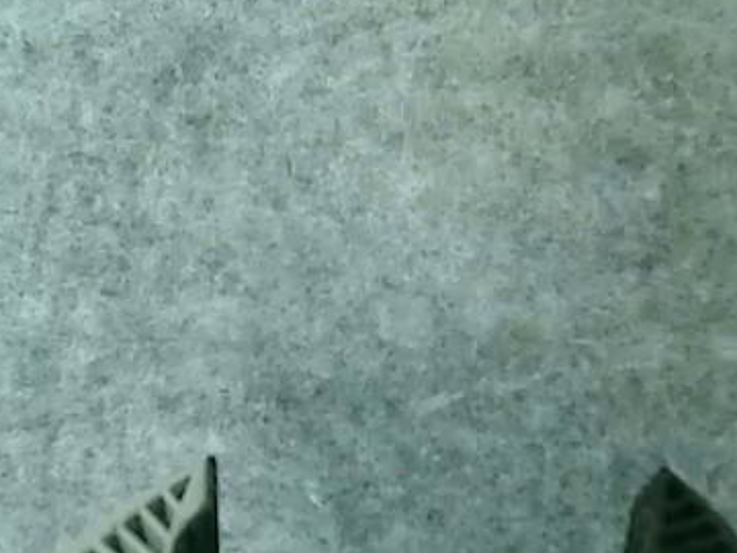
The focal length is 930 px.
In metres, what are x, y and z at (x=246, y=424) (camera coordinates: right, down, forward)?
(-0.017, 0.021, 0.129)

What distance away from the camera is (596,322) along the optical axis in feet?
0.434

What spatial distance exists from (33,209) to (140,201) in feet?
0.052

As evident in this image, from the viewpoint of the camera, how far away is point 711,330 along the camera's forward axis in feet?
0.434

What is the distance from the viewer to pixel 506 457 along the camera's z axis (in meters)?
0.129

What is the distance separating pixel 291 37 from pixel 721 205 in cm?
6.6

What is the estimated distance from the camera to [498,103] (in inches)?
5.43

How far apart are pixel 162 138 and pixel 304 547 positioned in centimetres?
6.2

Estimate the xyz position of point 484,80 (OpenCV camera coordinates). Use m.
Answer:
(0.017, -0.028, 0.138)

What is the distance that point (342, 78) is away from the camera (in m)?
0.138

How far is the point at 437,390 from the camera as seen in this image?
0.428ft

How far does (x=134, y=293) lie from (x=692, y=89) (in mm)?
85

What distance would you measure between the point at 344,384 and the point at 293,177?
31mm

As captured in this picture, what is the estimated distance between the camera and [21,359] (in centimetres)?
13.2

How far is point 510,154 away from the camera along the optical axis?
0.448 feet

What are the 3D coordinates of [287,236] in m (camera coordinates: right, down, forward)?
(-0.012, -0.006, 0.134)

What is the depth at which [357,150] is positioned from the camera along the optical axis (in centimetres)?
13.6

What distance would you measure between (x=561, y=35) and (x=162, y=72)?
5.9 cm
